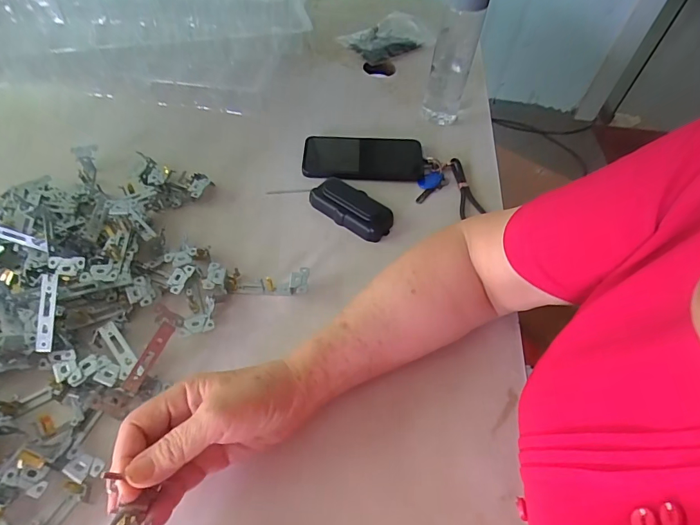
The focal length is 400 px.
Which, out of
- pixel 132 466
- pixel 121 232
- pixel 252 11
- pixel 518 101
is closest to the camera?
pixel 132 466

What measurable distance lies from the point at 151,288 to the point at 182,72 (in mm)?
269

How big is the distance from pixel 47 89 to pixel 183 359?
1.345ft

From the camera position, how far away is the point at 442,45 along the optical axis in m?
0.58

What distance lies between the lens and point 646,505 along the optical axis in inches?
7.90

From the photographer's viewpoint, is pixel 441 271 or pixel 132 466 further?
pixel 441 271

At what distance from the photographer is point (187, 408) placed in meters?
0.30

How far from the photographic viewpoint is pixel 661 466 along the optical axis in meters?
0.20

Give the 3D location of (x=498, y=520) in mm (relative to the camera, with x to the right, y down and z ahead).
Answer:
(118, 205, 319)

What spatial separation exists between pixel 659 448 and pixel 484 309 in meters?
0.20

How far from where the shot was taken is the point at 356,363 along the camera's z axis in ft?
1.13

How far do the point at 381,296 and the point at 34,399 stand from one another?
323 mm

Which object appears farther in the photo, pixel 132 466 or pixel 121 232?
pixel 121 232

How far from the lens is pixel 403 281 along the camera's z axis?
37.0 centimetres

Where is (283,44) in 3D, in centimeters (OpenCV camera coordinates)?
(-8.5, -27.9, 51.5)

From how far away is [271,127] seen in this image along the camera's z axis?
0.56 meters

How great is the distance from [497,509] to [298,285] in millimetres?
263

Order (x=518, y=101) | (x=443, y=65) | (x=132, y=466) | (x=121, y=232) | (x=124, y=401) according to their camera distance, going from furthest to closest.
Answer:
(x=518, y=101), (x=443, y=65), (x=121, y=232), (x=124, y=401), (x=132, y=466)

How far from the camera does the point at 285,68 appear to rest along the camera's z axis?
0.55 m

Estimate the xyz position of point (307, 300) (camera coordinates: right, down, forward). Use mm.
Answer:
(-46, 42, 436)

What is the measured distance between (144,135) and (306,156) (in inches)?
8.90

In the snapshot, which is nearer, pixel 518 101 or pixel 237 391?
pixel 237 391

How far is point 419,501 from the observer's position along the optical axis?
1.077 ft
